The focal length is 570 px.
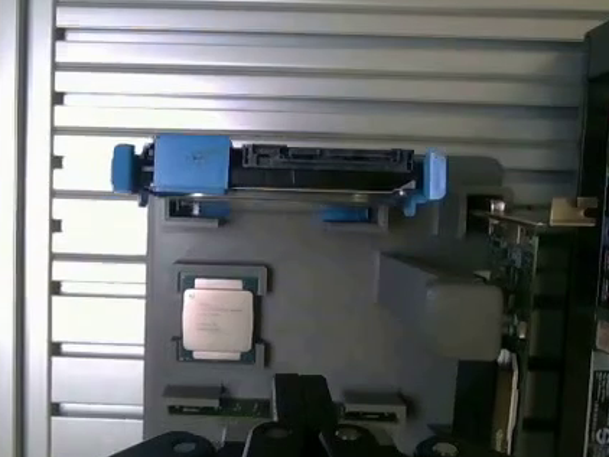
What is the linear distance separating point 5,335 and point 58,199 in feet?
0.311

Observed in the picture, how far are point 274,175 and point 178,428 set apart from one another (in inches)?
8.61

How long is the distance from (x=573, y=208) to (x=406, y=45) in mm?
166

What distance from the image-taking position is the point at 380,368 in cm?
35.7

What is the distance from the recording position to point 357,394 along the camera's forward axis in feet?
1.167

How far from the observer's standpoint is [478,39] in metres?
0.362

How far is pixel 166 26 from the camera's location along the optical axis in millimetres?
350

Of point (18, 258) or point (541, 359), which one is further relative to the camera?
point (541, 359)

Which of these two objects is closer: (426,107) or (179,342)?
(179,342)

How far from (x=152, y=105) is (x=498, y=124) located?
0.216 metres

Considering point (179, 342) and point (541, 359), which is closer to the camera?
point (179, 342)

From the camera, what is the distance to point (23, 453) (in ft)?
1.166

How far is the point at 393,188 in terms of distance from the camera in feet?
0.672

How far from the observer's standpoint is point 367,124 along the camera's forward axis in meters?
0.360

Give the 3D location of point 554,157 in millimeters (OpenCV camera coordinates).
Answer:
(155, -44, 367)

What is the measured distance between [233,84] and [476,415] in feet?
0.781

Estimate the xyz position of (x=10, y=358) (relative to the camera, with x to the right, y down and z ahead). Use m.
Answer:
(-0.189, 0.084, 0.348)

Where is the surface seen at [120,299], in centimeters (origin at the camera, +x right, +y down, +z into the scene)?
(-11.7, 4.5, 35.3)

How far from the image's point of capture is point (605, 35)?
0.332 meters

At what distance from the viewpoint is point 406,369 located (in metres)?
0.358

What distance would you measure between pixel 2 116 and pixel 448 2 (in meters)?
0.288
